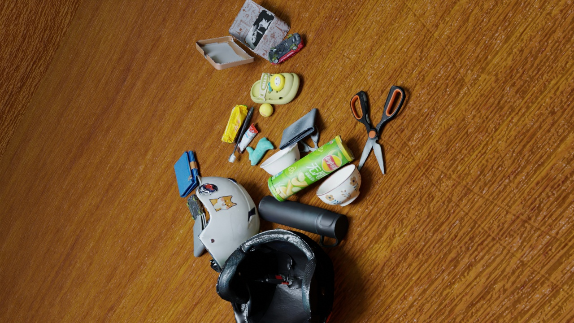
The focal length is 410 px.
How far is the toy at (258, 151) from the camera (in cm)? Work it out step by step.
Edges: (250, 164), (272, 144)
Real size ≈ 8.8 cm
Apparent size = √((272 − 250)² + (164 − 144)²) = 30 px
Distance from the camera = focal length × real size ÷ apparent size = 410 × 8.8 ÷ 30 = 120.3 cm
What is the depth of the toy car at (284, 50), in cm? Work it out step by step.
Edges: (269, 61), (301, 37)
Real size ≈ 11.9 cm
Apparent size = √((301 − 269)² + (61 − 37)²) = 40 px
Distance from the camera = focal length × real size ÷ apparent size = 410 × 11.9 ÷ 40 = 122.0 cm
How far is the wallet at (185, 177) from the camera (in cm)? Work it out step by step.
Edges: (183, 153), (190, 192)
Real size ≈ 13.4 cm
Apparent size = √((190 − 183)² + (192 − 153)²) = 40 px
Distance from the camera = focal length × real size ÷ apparent size = 410 × 13.4 ÷ 40 = 137.3 cm
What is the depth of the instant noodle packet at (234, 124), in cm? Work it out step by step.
Edges: (242, 104), (227, 143)
Real size ≈ 12.7 cm
Apparent size = √((242 − 227)² + (143 − 104)²) = 42 px
Distance from the camera = focal length × real size ÷ apparent size = 410 × 12.7 ÷ 42 = 124.0 cm
